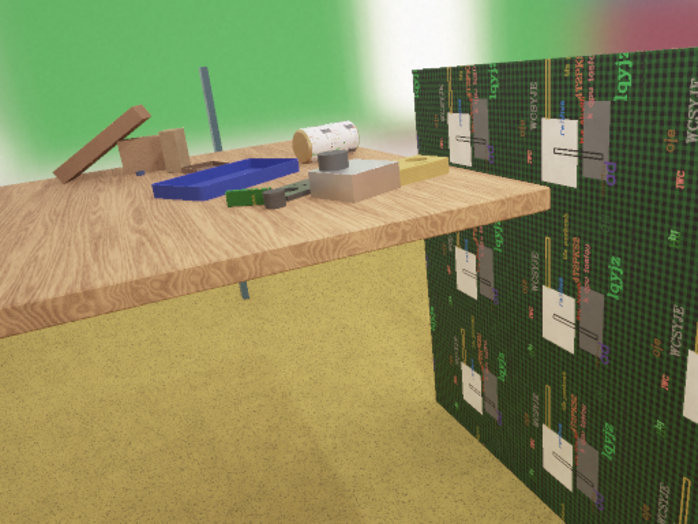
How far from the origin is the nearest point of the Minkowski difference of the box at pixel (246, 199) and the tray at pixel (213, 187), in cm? ~7.4 centimetres
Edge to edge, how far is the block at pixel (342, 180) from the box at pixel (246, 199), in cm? ~5.4 centimetres
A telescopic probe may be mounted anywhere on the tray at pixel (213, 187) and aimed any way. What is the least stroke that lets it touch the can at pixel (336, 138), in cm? ~4.7 centimetres
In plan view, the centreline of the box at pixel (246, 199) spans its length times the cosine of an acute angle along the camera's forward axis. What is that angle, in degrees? ~77 degrees
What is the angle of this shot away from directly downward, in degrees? ~71 degrees
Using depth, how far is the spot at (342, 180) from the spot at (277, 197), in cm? ~9.1 centimetres
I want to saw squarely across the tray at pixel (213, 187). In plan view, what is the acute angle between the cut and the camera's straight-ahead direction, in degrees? ~53 degrees
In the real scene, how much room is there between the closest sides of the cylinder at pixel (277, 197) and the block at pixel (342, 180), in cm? ~4.2 centimetres
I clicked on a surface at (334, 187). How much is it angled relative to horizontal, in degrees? ~90 degrees
